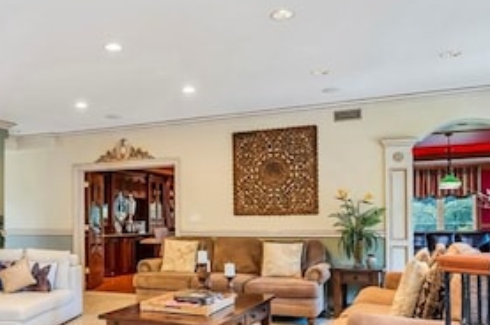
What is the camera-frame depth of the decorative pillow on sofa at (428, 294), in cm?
285.9
